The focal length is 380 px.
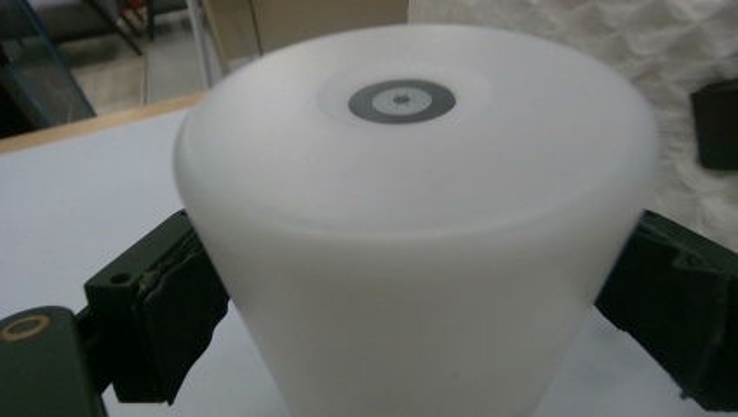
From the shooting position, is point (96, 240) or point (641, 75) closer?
point (641, 75)

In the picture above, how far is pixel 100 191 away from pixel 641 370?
327 millimetres

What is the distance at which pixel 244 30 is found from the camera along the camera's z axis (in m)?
1.406

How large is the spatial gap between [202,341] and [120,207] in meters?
0.213

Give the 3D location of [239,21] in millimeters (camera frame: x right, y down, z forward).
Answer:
(-476, -690, 1382)

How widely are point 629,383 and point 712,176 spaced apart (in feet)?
0.276

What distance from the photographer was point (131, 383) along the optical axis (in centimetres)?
7.0

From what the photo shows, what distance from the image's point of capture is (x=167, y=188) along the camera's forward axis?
0.856ft

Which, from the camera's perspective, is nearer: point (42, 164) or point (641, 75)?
point (641, 75)

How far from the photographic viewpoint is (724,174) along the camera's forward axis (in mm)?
103

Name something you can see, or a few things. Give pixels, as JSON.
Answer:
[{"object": "close cup", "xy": [418, 226]}]

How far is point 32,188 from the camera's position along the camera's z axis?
0.904 feet

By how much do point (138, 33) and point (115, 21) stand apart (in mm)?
404

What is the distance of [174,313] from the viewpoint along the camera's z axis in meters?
0.072

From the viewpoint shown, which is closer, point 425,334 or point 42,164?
point 425,334

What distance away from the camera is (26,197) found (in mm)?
267

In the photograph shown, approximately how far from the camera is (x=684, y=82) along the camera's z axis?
10.1cm

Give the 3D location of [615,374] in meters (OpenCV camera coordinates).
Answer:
(0.096, 0.064, 0.145)
